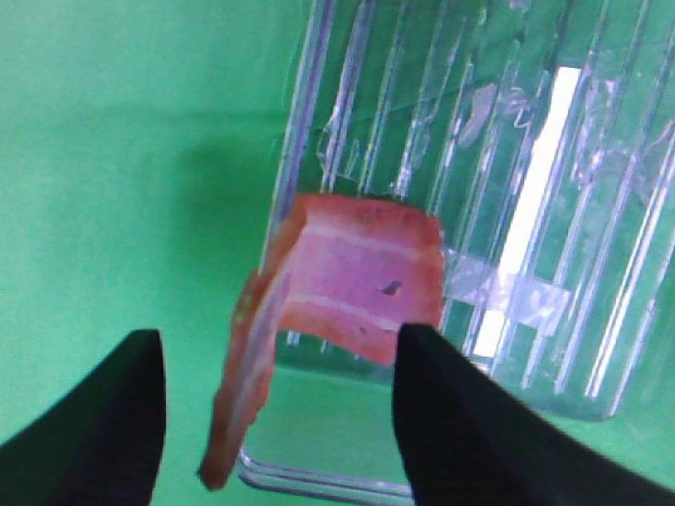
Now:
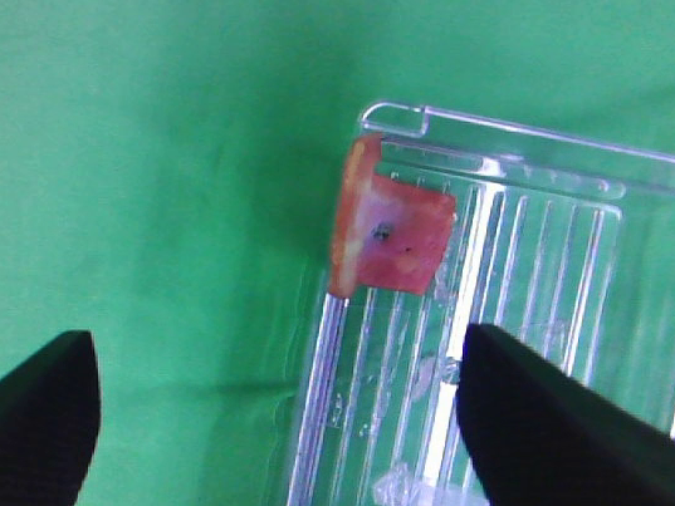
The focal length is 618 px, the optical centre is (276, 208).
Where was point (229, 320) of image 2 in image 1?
[206, 20]
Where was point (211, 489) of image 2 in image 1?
[185, 249]
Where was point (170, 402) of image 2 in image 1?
[128, 131]
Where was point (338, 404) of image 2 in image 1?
[354, 151]
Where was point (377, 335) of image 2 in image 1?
[415, 51]
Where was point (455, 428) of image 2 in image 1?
[517, 188]
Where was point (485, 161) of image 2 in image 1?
out of view
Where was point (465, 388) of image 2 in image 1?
on the gripper
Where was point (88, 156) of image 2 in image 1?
out of view
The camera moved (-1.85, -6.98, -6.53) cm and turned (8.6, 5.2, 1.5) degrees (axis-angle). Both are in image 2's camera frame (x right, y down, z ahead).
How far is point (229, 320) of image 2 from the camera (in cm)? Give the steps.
Match in image 1: (206, 20)
Lens distortion: small
With the camera's turn undone = (206, 20) rotated by (-8.6, -5.2, -1.5) degrees = (148, 118)
Shift in y = 118 − 320 = -202 px
Pixels from centre = 118 − 208 = -90 px
Depth = (focal length × move down − pixels from centre × move ahead) / shift = (618 × (-6.98) − (-90) × (-6.53)) / (-202) = (-4313.64 − 587.7) / (-202) = -4901.34 / (-202) = 24.3 cm
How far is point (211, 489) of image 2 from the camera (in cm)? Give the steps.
Match in image 1: (185, 249)
Lens distortion: small
With the camera's turn undone = (185, 249) rotated by (-8.6, -5.2, -1.5) degrees = (126, 349)
Shift in y = 349 − 489 = -140 px
Pixels from centre = 349 − 208 = 141 px
Depth = (focal length × move down − pixels from centre × move ahead) / shift = (618 × (-6.98) − 141 × (-6.53)) / (-140) = (-4313.64 − (-920.73)) / (-140) = -3392.91 / (-140) = 24.2 cm
